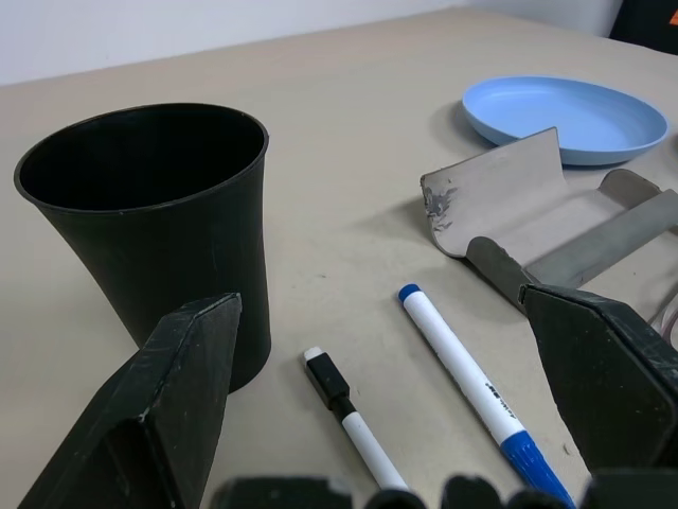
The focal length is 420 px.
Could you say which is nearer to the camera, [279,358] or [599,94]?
[279,358]

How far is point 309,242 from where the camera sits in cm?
28.4

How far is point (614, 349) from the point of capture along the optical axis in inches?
2.72

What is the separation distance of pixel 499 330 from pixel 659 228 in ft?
0.453

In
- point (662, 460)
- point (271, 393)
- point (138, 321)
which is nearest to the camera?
point (662, 460)

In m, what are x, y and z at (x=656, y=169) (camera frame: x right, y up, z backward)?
(0.275, 0.077, -0.357)

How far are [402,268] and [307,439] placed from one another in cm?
12.2

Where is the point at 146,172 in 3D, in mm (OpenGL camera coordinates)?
(-86, 38, -184)

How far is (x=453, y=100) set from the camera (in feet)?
1.574

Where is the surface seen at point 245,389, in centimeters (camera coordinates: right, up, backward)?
(-4.6, -6.4, -20.2)

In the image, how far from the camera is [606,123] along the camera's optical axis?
420 millimetres

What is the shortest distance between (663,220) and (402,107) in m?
0.275

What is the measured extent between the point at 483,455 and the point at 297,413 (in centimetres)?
8.6

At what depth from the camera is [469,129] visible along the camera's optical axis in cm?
42.0

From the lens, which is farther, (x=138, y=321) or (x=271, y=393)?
(x=271, y=393)

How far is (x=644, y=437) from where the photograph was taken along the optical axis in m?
0.064

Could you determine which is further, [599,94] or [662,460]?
[599,94]

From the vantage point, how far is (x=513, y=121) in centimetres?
42.2

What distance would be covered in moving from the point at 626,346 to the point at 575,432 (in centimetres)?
2.6

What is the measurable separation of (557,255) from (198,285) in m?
0.206

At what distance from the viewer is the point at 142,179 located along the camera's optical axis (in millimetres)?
184

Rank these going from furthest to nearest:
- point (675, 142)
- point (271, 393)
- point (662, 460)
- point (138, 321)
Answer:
point (675, 142)
point (271, 393)
point (138, 321)
point (662, 460)

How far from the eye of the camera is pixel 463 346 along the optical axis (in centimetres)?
22.4
